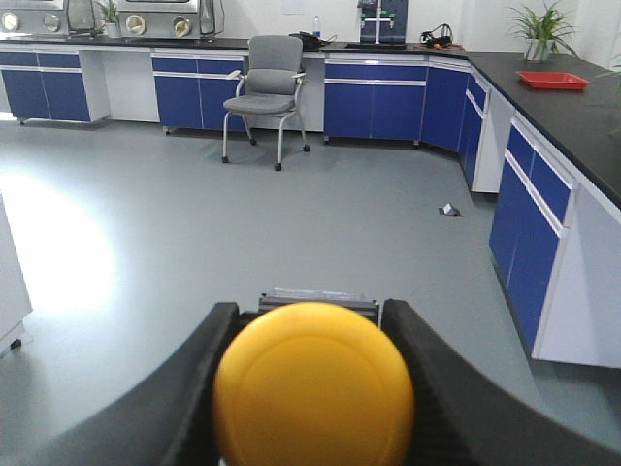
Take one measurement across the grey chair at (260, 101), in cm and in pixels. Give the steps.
True size ≈ 54.1 cm
Edges: (224, 101), (298, 103)
Apparent size = √((298 - 224)² + (103 - 101)²) = 74 px
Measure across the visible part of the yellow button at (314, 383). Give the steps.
True size ≈ 3.6 cm
Edges: (213, 383), (411, 383)
Apparent size = 411 - 213 = 198 px
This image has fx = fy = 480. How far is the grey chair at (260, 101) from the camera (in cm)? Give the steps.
Distance = focal length · true size / apparent size = 480 · 54.1 / 74 = 350.9 cm
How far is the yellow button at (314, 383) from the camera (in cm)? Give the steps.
Distance = focal length · true size / apparent size = 480 · 3.6 / 198 = 8.7 cm
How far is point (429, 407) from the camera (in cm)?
8.0
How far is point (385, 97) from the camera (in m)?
3.79
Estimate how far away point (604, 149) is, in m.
1.30
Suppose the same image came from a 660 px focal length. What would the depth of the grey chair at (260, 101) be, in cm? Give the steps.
Distance = focal length · true size / apparent size = 660 · 54.1 / 74 = 482.5 cm
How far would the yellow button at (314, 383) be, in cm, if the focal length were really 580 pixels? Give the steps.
Distance = focal length · true size / apparent size = 580 · 3.6 / 198 = 10.5 cm
